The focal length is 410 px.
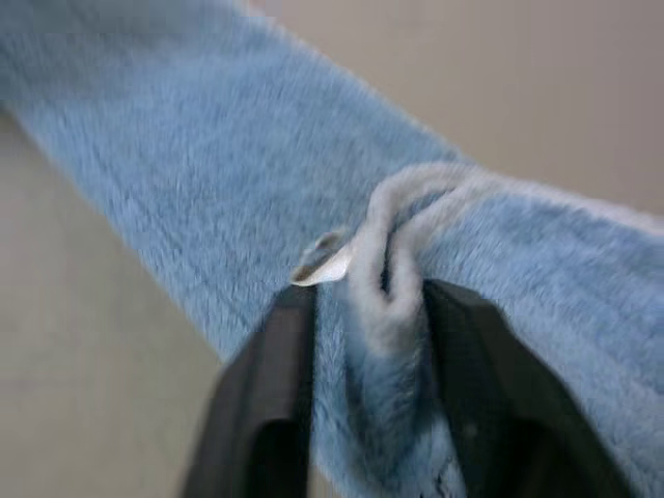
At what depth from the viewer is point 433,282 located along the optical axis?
8.5 cm

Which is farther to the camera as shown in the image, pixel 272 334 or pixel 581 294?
pixel 581 294

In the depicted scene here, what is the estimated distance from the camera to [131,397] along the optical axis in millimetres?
118

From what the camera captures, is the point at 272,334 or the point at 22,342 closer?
the point at 272,334

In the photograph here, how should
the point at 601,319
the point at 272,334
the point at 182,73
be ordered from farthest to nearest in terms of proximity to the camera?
the point at 182,73 → the point at 601,319 → the point at 272,334

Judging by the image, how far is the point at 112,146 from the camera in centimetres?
12.6

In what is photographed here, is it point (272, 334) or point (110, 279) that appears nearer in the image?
point (272, 334)

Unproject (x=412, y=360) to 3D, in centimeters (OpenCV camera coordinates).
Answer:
(1.7, 2.2, 8.2)

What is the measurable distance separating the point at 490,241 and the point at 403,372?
0.048 metres

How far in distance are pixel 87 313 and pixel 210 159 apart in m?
0.062

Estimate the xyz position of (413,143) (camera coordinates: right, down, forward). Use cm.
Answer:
(2.9, -3.5, 13.5)

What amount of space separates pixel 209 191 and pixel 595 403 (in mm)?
112

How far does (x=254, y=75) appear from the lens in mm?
143

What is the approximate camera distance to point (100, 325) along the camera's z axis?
4.94 inches

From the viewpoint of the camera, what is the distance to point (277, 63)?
0.483 ft

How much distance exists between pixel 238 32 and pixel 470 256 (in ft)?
0.394

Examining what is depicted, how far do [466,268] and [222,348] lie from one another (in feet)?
0.218

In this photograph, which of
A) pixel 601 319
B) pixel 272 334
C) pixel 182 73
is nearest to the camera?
pixel 272 334

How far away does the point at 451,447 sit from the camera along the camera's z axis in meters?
0.076

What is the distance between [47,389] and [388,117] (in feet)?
0.453

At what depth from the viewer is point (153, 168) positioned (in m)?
0.123

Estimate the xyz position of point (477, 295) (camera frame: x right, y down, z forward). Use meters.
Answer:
(0.029, 0.009, 0.079)

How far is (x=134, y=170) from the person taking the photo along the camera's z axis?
12.2cm
